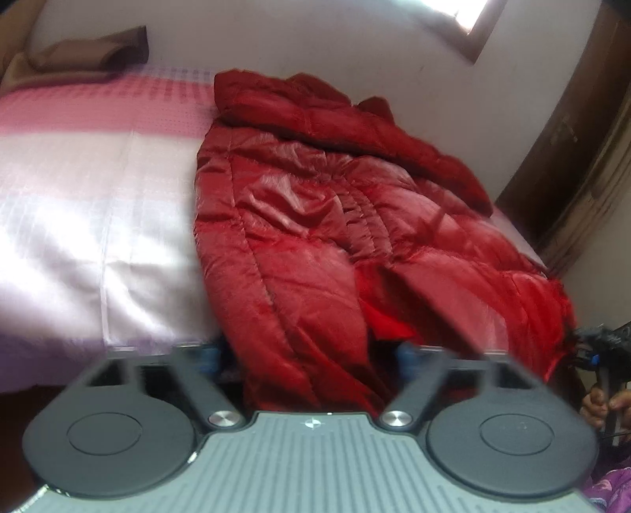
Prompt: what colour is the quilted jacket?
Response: The quilted jacket is red.

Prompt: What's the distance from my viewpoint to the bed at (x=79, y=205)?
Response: about 0.159 meters

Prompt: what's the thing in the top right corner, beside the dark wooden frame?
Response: a curtain

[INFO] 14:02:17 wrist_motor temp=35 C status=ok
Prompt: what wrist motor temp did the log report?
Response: 35 C

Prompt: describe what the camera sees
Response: A puffy quilted garment is spread over the edge of a bed with a pale and pink cover, with gripper parts in the foreground and a hand holding a dark device at the right.

